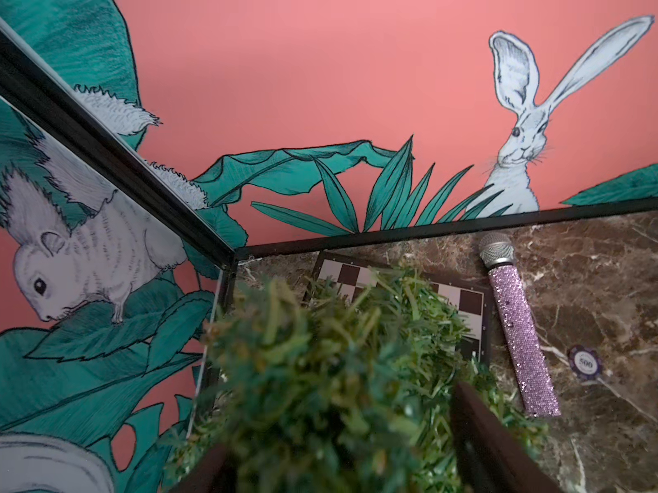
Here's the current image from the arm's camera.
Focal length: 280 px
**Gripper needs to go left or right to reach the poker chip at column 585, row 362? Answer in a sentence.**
The poker chip at column 585, row 362 lies to the gripper's right.

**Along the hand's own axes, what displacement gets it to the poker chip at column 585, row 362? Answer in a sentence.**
It's 30.2 cm to the right, 22.2 cm down and 20.2 cm forward in the gripper's frame.

